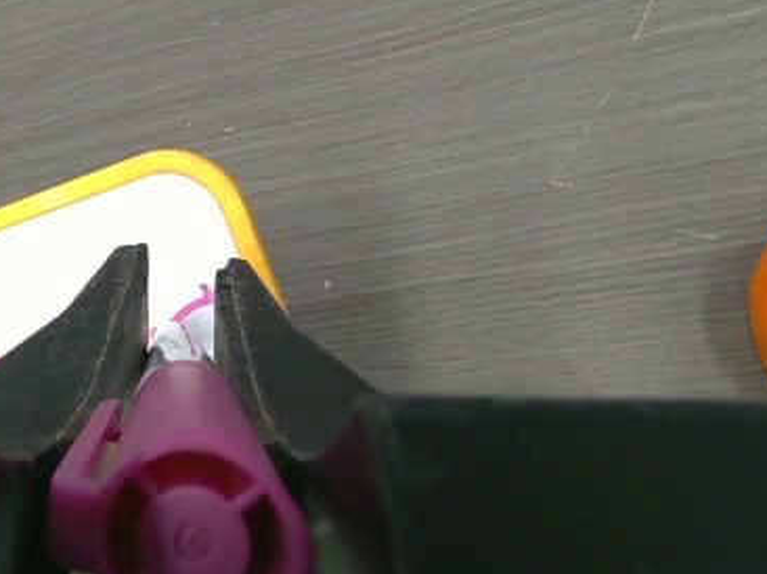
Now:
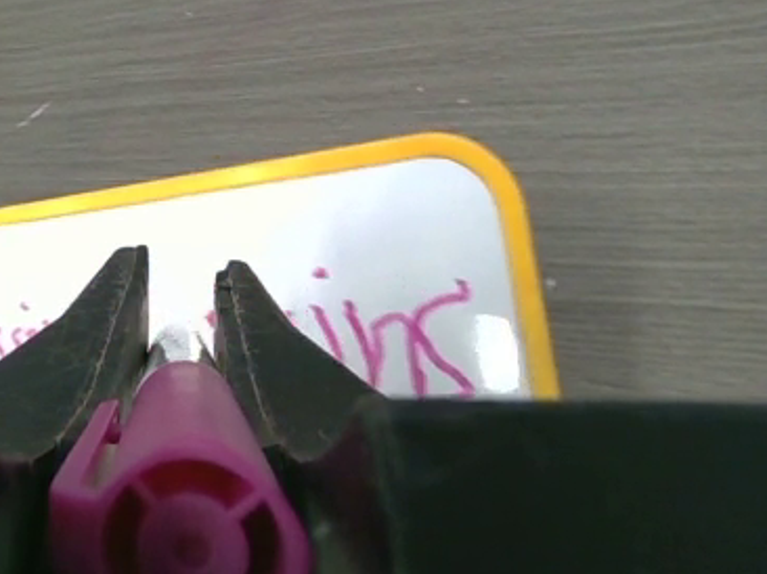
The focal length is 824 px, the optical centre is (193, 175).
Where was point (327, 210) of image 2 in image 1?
[73, 242]
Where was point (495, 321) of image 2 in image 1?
hidden
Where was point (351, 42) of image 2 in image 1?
[122, 90]
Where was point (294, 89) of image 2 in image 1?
[75, 142]
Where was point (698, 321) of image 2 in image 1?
[455, 293]
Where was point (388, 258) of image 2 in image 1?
hidden
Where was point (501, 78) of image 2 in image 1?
[260, 103]
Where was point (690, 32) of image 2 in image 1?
[411, 38]
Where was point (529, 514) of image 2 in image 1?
on the gripper
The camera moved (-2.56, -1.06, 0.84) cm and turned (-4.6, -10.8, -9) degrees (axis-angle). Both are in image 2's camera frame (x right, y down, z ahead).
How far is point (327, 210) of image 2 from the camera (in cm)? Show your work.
Match in image 1: (73, 242)
Lens distortion: small
With the camera's turn undone = (73, 242) rotated by (4.6, 10.8, 9) degrees = (225, 168)
Shift in x = 225 − 327 = -102 px
Pixels from centre = 225 − 193 = 32 px
Depth = (focal length × move right − pixels from centre × move ahead) / shift = (824 × (-2.56) − 32 × 0.84) / (-102) = (-2109.44 − 26.88) / (-102) = -2136.32 / (-102) = 20.9 cm
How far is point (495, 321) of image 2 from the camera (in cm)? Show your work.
Match in image 1: hidden, so can't triangulate
Estimated depth ≈ 19.2 cm
